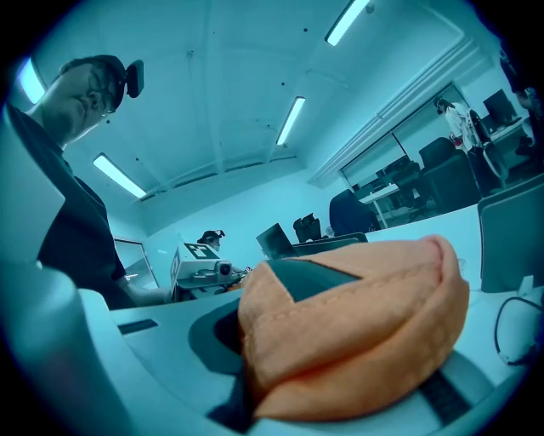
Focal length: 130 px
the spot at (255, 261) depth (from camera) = 2.768 m.
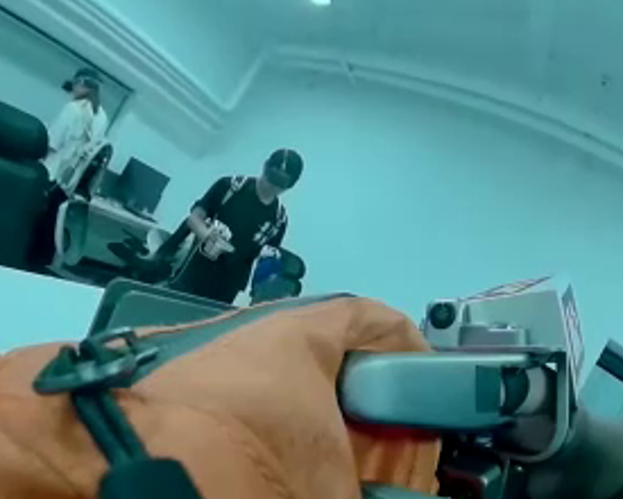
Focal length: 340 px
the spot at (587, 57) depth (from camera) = 1.828 m.
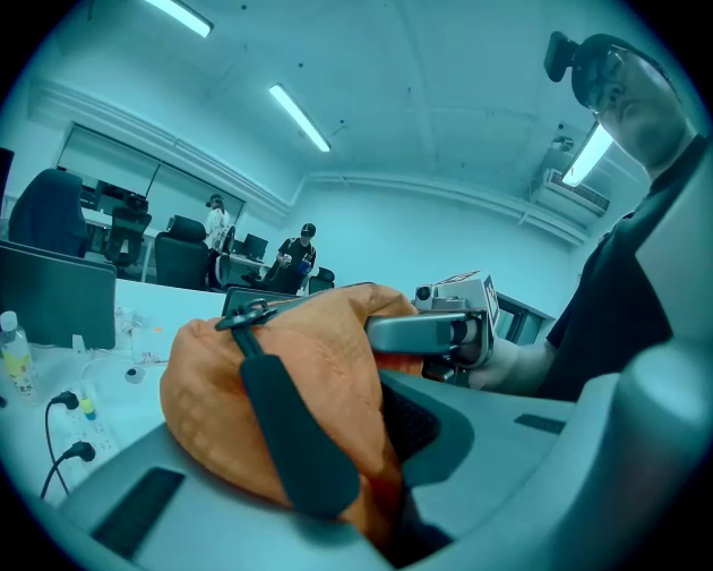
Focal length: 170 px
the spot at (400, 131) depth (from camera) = 1.852 m.
